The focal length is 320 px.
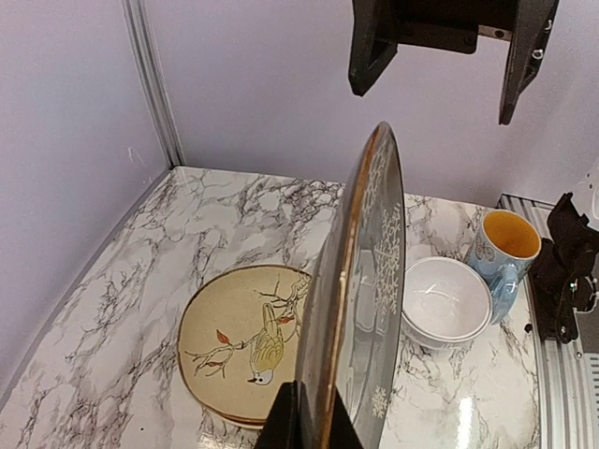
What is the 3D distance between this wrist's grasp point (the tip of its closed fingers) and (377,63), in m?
0.156

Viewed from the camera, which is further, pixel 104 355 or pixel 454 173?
pixel 454 173

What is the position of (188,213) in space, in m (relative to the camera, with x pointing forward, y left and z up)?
(0.549, 0.212, 0.032)

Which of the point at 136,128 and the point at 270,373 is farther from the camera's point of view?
the point at 136,128

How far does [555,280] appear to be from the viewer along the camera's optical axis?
350 millimetres

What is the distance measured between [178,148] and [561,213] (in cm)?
74.7

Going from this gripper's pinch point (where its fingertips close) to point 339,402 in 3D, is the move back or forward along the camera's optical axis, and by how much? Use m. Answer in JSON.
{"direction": "back", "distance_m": 0.017}

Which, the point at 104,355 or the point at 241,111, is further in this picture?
the point at 241,111

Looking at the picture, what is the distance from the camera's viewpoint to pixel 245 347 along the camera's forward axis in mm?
343

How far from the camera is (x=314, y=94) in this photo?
52.5 cm

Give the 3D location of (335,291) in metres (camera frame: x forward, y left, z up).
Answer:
(0.082, -0.008, -0.016)

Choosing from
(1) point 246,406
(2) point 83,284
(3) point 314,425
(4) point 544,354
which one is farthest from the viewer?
(2) point 83,284

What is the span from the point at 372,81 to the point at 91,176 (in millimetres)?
532

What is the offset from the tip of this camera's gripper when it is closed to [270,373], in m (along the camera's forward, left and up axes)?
(0.230, 0.039, -0.104)

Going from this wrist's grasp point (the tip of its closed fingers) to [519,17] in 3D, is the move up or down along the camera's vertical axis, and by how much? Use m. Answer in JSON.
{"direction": "up", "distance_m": 0.147}

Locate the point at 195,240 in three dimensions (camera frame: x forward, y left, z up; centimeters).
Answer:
(50.0, 18.1, -1.6)

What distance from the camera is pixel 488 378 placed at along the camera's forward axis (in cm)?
31.1

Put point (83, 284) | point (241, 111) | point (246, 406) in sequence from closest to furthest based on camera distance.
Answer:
point (246, 406) < point (83, 284) < point (241, 111)

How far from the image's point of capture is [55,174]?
39.6cm

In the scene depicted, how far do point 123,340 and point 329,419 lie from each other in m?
0.414

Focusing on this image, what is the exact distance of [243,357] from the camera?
13.19 inches

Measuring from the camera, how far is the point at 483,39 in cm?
37.0

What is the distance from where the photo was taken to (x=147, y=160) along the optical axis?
617 millimetres

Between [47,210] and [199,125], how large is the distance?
36.1 cm

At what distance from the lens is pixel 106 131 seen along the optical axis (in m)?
0.488

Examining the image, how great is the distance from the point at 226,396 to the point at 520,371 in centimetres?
35.7

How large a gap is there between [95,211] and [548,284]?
76.4 cm
